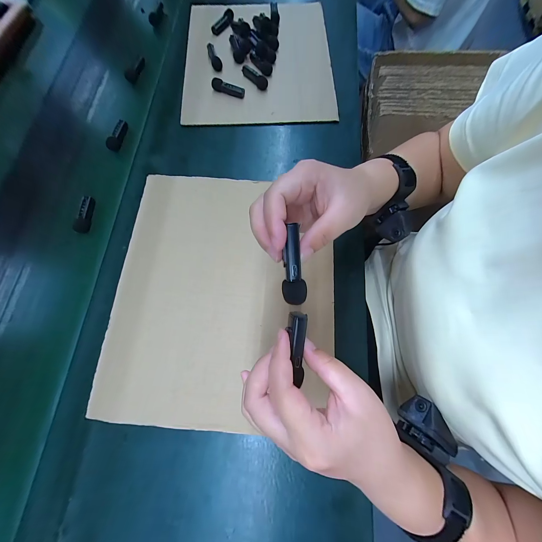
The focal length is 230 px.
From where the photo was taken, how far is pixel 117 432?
0.967ft

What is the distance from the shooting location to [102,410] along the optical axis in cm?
27.6

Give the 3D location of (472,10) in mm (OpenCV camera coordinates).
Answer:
(476, -615, 548)

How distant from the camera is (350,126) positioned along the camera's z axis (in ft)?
1.466

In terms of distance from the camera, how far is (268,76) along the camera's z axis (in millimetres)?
462

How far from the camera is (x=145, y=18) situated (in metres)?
0.533

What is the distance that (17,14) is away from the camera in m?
0.540

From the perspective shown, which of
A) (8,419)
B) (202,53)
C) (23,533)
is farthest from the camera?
(202,53)

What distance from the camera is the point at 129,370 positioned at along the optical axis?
11.51 inches

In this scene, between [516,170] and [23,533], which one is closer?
[516,170]

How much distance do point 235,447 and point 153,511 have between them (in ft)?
0.372

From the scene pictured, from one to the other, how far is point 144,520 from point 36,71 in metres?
1.016

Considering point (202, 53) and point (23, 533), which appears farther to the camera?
point (202, 53)

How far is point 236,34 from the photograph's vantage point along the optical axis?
48.3 centimetres

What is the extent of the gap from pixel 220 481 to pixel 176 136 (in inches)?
21.18

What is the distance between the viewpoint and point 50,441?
0.288m

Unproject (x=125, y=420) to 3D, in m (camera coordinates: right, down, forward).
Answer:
(-0.173, 0.178, 0.276)

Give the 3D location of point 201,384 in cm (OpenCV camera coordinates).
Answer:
(-8.7, 14.2, 28.9)

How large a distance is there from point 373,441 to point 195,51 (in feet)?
2.314

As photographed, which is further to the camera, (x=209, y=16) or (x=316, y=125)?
(x=209, y=16)

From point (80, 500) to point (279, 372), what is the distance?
1.070ft

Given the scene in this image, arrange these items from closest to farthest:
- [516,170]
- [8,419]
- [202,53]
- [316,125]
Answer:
[516,170] → [8,419] → [316,125] → [202,53]

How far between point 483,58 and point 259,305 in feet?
2.674
